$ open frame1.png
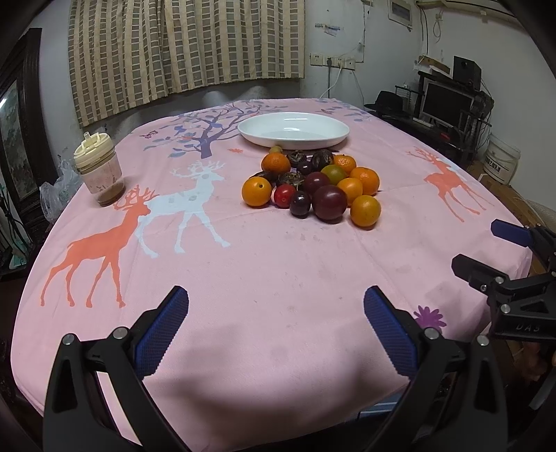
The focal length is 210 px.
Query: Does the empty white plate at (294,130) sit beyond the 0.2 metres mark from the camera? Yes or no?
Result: Yes
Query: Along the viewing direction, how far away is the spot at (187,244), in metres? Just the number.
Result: 0.225
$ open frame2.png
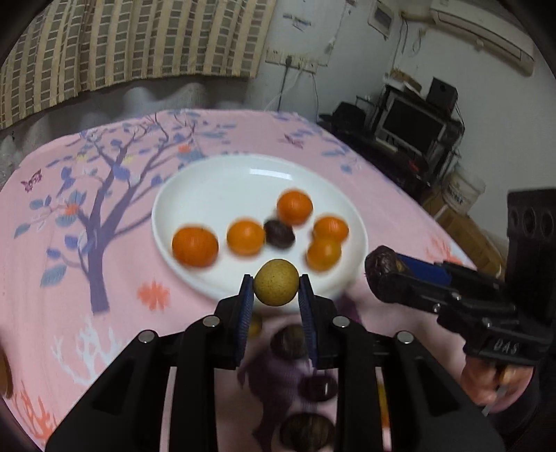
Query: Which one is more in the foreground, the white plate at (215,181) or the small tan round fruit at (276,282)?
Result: small tan round fruit
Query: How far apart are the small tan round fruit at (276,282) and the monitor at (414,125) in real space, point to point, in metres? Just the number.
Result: 1.505
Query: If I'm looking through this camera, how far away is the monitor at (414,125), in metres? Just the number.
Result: 1.073
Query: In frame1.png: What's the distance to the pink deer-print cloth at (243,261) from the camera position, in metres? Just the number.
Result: 0.208
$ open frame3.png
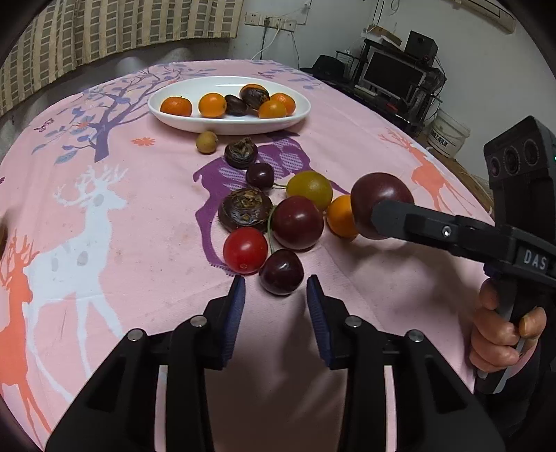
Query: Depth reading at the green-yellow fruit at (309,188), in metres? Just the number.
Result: 0.167
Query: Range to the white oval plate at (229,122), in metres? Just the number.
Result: 0.205
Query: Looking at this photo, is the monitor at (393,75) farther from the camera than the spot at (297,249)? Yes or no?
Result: Yes
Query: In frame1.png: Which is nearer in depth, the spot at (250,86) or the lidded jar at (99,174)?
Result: lidded jar at (99,174)
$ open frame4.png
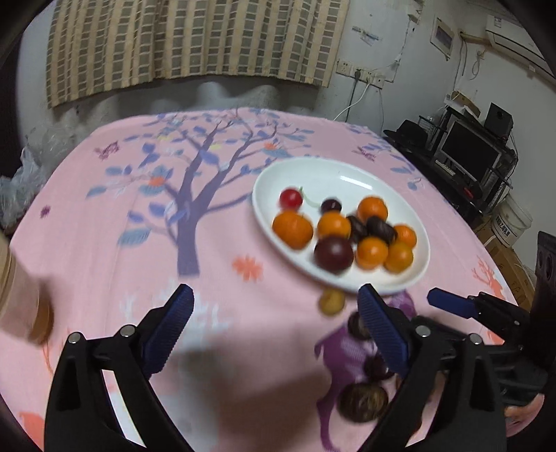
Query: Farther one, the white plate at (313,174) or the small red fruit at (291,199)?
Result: white plate
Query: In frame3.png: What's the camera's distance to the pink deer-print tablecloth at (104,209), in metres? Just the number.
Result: 0.150
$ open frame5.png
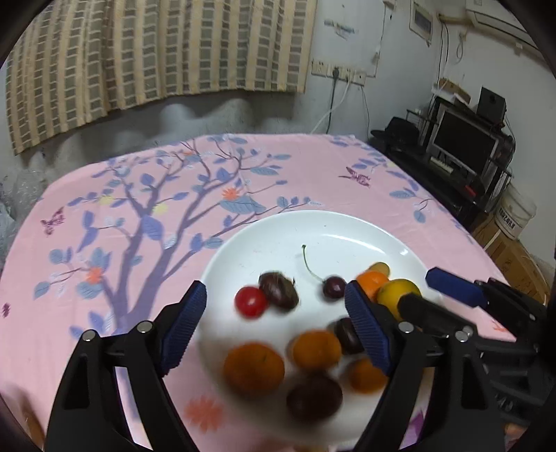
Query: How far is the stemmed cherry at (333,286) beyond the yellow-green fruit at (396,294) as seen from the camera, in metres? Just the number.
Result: 0.042
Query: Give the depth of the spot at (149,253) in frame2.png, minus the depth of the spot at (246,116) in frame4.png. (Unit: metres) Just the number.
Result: -0.310
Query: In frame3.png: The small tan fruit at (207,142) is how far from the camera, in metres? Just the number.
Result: 0.206
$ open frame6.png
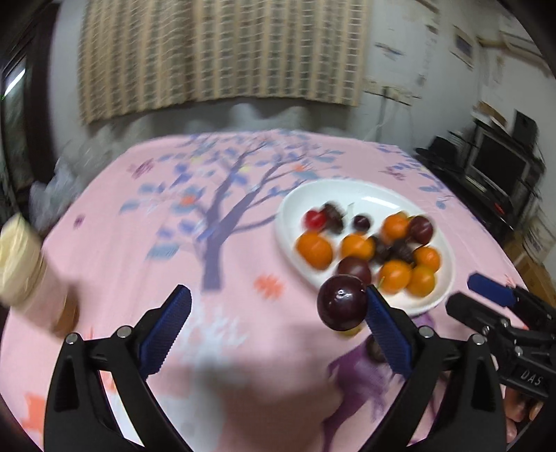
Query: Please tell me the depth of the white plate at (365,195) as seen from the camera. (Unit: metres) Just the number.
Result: 0.344
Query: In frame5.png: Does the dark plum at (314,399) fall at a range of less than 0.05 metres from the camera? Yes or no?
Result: No
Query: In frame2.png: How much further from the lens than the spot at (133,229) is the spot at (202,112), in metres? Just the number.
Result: 0.299
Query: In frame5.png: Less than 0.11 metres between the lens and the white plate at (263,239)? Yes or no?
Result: No
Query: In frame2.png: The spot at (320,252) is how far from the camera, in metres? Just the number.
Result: 0.208
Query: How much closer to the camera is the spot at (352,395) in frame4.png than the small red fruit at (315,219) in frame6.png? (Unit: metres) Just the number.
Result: 0.141
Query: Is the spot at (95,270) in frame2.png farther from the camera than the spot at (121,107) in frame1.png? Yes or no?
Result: No
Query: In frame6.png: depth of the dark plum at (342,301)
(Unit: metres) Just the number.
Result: 0.093
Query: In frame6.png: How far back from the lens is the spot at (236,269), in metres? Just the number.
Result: 0.231
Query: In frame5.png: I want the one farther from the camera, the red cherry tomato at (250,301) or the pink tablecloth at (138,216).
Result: pink tablecloth
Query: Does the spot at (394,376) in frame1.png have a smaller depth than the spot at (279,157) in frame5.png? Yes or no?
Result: Yes
